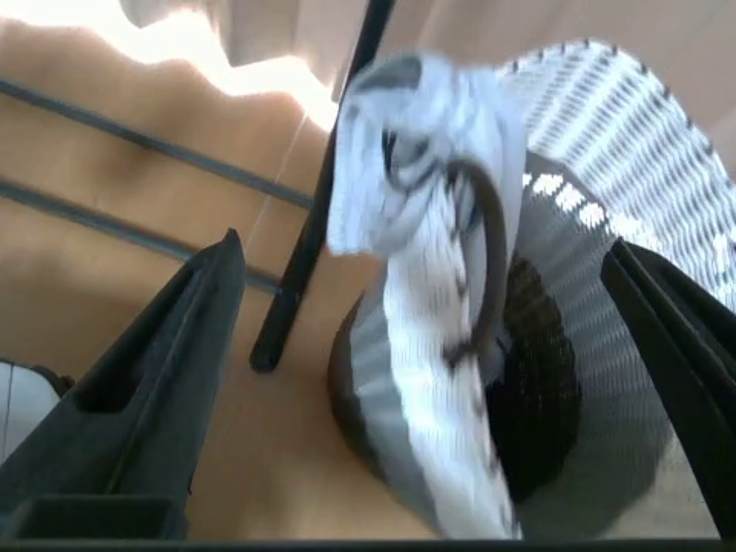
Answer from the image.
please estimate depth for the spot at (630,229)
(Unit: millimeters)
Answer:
Somewhere near 549 mm.
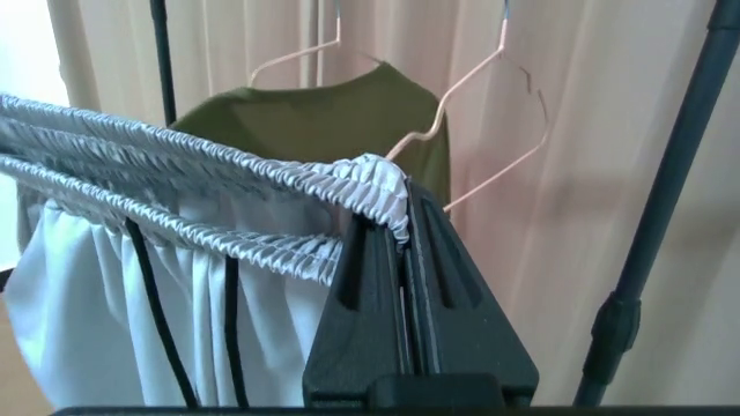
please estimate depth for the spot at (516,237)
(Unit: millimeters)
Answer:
Somewhere near 641 mm.
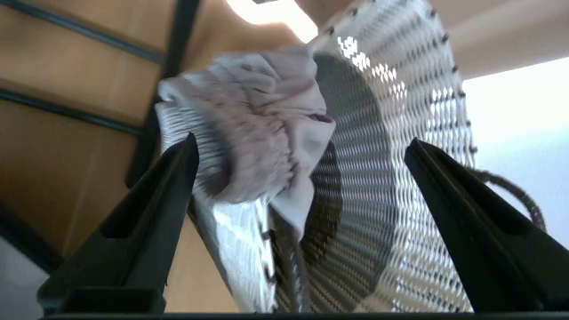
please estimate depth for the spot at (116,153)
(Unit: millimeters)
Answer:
Somewhere near 580 mm.
